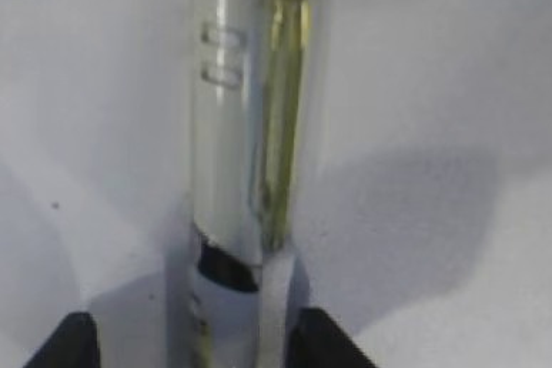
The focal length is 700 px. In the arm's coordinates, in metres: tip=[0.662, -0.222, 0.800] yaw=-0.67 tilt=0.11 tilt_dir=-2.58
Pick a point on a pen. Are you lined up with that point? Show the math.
Pen: at (248, 4)
Where the gripper would land: (189, 330)
Error right in the picture ≈ 0.008 m
Error up in the picture ≈ 0.057 m
Picture right, in the arm's axes = (cos(yaw), sin(yaw)) = (cos(-0.67), sin(-0.67)) = (0.784, -0.621)
Picture up, in the arm's axes = (-sin(yaw), cos(yaw)) = (0.621, 0.784)
Move = error right * picture right + error up * picture up = 0.008 * (0.784, -0.621) + 0.057 * (0.621, 0.784) = (0.042, 0.040) m
Goal = tip + move = (0.662, -0.222) + (0.042, 0.040) = (0.704, -0.182) m
Length of the move = sqrt(0.042^2 + 0.040^2) = 0.058 m
Lined up (within 0.02 m)? 0.058 >= 0.02, so no
